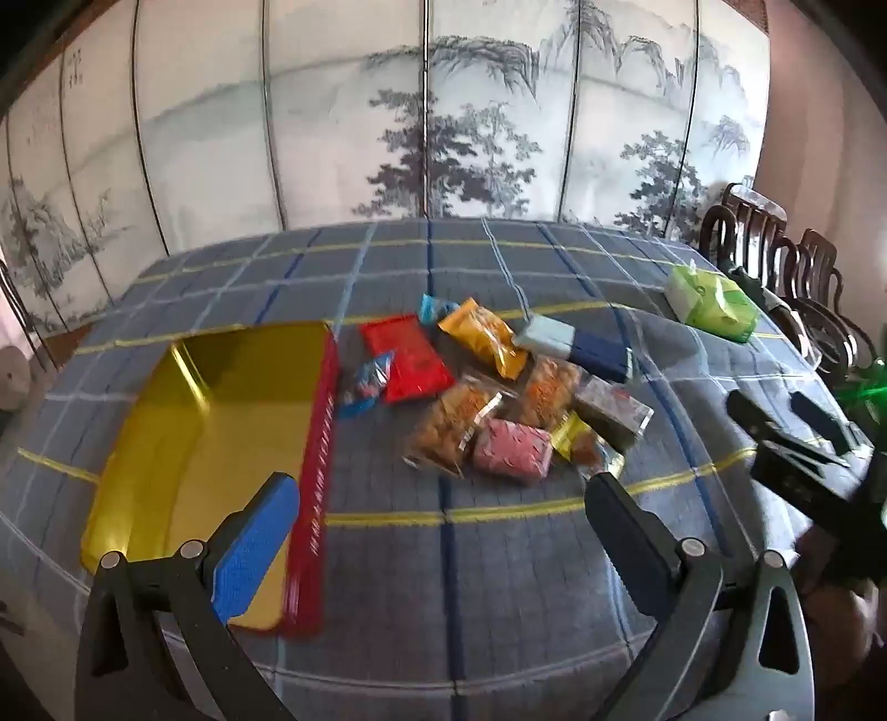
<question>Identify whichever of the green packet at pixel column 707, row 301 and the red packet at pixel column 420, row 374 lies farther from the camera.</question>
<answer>The green packet</answer>
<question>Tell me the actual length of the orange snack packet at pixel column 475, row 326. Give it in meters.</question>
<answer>Approximately 0.074 m</answer>
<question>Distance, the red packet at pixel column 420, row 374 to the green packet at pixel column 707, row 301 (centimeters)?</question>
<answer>Approximately 34.3 cm</answer>
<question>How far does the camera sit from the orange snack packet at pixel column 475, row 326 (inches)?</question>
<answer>Approximately 10.7 in</answer>
